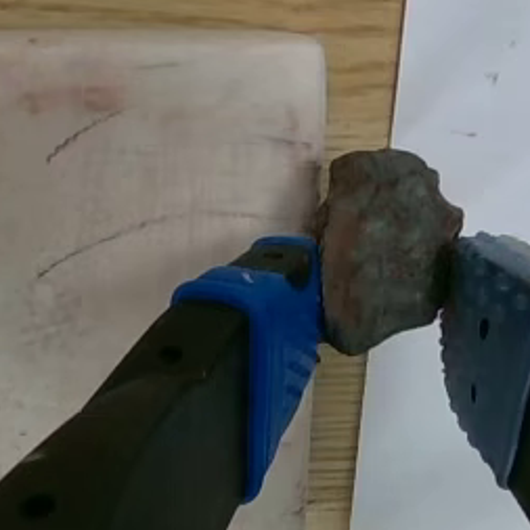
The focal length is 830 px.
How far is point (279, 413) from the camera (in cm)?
12.4
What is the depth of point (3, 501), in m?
0.076
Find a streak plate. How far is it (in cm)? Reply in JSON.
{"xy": [97, 227], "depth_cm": 11.4}
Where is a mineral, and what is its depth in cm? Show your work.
Location: (384, 246)
Endpoints: (388, 149), (388, 338)
Span in pixels = 338 − 149 = 189 px
Physical span ≈ 3.0 cm
Distance from the camera = focal length × physical span ÷ span in pixels = 830 × 3.0 ÷ 189 = 13.2 cm
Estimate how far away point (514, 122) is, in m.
0.125
